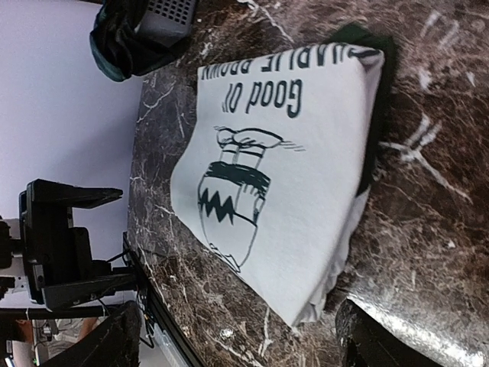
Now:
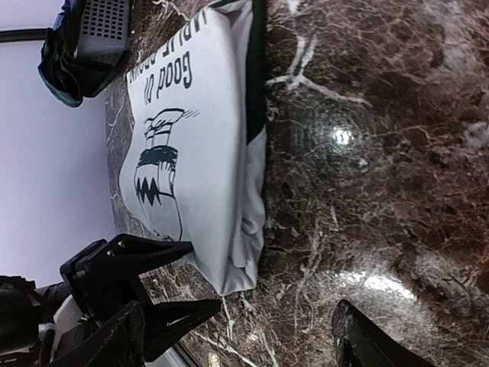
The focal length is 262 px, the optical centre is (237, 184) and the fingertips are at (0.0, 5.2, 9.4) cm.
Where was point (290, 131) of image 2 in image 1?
[393, 197]
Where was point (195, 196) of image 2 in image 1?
[287, 233]
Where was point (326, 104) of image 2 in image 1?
[435, 187]
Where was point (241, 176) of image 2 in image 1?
[344, 229]
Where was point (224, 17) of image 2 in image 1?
[363, 68]
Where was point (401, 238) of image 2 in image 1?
[462, 307]
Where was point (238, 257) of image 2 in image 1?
[317, 296]
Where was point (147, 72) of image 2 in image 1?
[232, 78]
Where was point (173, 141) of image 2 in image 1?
[264, 167]
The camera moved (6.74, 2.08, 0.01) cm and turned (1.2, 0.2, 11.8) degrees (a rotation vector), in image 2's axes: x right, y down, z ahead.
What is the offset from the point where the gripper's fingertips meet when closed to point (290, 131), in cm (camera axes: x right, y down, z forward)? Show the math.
Match in image 1: (393, 197)
Lens distortion: too large to triangulate
Estimated depth: about 14.4 cm
Right of the camera = (x - centre x) * depth / focal length = (290 - 237) * 14.4 / 262 = 2.9 cm
Down from the camera = (y - centre y) * depth / focal length = (131 - 184) * 14.4 / 262 = -2.9 cm
Offset = (right, down, depth) - fingertips = (2.9, -2.9, 14.4) - (0.0, 5.2, 9.4) = (2.9, -8.1, 5.0) cm
If I closed now, would that point be between the fingertips? no
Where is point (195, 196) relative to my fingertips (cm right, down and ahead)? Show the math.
Match in image 1: (287, 233)
Lens distortion: small
With the camera's turn undone = (287, 233) rotated by (-1.2, -0.2, -11.8) degrees = (296, 227)
Shift in x = 296 - 195 = 101 px
Pixels from centre = 296 - 237 = 59 px
Depth = (focal length * move right - pixels from centre * move ahead) / shift = (262 * 6.74 - 59 * 0.01) / 101 = (1765.88 - 0.59) / 101 = 1765.29 / 101 = 17.5 cm
Right of the camera = (x - centre x) * depth / focal length = (195 - 237) * 17.5 / 262 = -2.8 cm
Down from the camera = (y - centre y) * depth / focal length = (196 - 184) * 17.5 / 262 = 0.8 cm
Offset = (right, down, depth) - fingertips = (-2.8, 0.8, 17.5) - (0.0, 5.2, 9.4) = (-2.8, -4.4, 8.1) cm
If I closed now, would that point be between the fingertips? no
